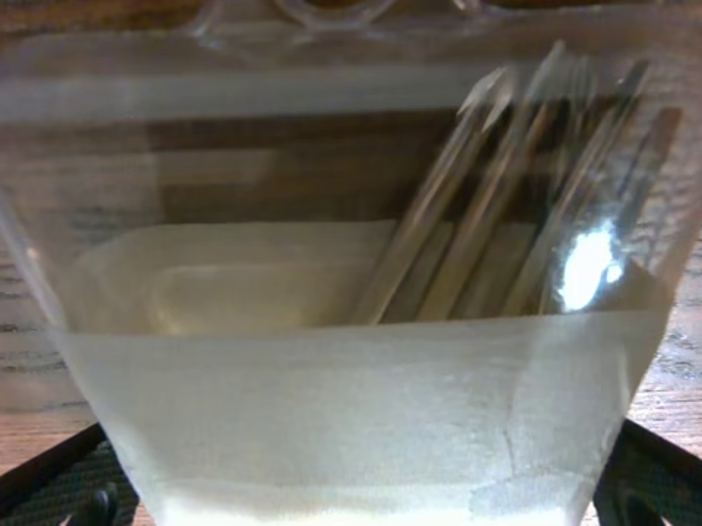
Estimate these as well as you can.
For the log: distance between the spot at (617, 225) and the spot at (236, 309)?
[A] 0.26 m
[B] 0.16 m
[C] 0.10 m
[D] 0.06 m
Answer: [D] 0.06 m
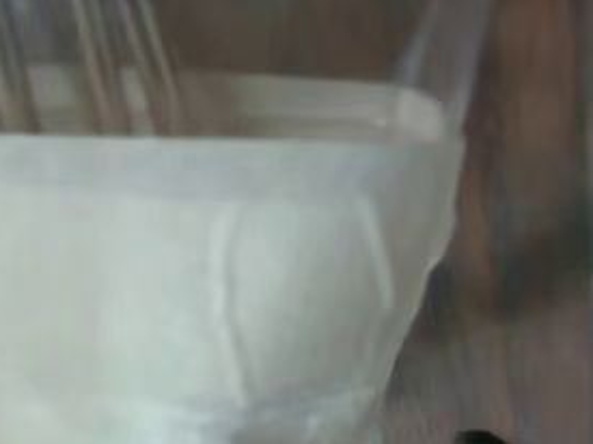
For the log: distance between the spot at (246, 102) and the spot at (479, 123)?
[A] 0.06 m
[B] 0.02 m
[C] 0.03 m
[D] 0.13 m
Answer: [C] 0.03 m
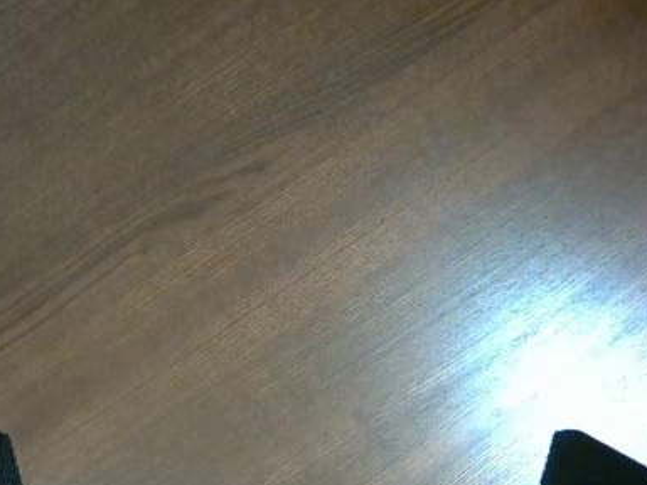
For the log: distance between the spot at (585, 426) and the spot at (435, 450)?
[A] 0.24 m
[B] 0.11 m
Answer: [B] 0.11 m
